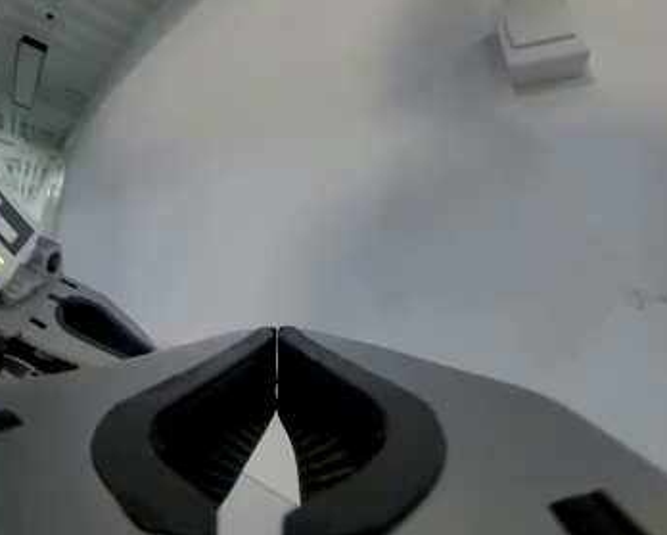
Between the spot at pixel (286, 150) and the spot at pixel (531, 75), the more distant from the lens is the spot at pixel (286, 150).
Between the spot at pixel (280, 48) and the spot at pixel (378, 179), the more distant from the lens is the spot at pixel (280, 48).
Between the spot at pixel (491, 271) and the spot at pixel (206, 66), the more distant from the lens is the spot at pixel (206, 66).
